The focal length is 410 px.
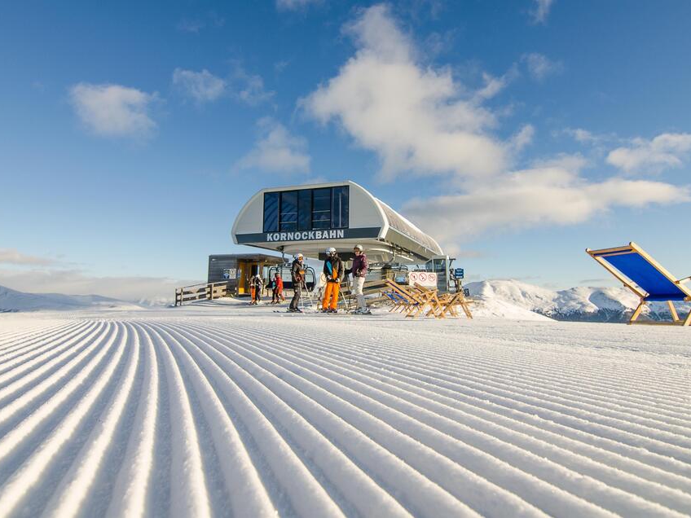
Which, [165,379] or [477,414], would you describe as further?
[165,379]

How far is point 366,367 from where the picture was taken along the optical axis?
2613 mm

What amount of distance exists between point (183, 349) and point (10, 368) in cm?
114

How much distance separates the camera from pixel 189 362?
271cm

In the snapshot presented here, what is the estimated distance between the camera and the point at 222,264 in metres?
24.8

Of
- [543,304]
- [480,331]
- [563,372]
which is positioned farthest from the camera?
[543,304]

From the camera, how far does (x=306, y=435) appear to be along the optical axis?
134 cm

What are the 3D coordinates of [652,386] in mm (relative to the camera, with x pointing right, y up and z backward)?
(1625, -676, -2147)

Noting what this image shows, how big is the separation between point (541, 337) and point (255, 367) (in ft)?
11.9

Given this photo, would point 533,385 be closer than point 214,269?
Yes

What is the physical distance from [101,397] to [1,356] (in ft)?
5.05

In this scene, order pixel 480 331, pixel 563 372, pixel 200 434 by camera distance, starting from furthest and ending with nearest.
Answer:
pixel 480 331 → pixel 563 372 → pixel 200 434

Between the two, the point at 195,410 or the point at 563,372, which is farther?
the point at 563,372

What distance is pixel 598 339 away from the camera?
183 inches

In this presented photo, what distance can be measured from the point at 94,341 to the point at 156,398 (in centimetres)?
256

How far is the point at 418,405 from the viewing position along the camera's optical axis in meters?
1.72

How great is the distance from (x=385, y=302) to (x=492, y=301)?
758 cm

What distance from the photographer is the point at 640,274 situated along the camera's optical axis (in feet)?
24.2

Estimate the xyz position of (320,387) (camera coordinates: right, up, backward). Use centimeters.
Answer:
(-12, -63, -204)

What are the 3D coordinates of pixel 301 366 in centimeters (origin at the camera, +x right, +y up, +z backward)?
(-28, -68, -263)

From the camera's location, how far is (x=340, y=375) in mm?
2361

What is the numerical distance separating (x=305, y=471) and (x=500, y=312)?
16.1m

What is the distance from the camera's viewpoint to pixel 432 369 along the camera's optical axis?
8.44ft
